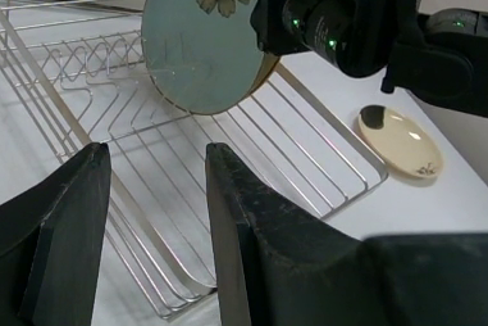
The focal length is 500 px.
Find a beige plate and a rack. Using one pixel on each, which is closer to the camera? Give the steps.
Beige plate: pixel (392, 134), depth ≈ 81.3 cm
Rack: pixel (67, 55), depth ≈ 67.1 cm
Depths: 67.1 < 81.3
Closer to the camera: rack
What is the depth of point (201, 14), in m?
0.634
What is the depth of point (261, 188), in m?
0.104
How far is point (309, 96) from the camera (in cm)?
66.5
